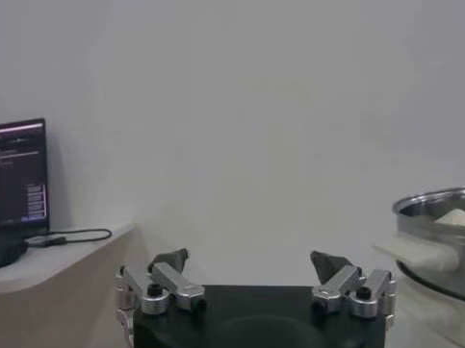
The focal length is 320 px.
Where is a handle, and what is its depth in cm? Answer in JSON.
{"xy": [426, 255], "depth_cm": 30.9}
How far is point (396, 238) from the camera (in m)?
0.36
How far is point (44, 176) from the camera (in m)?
0.68
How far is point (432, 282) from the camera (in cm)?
33.0
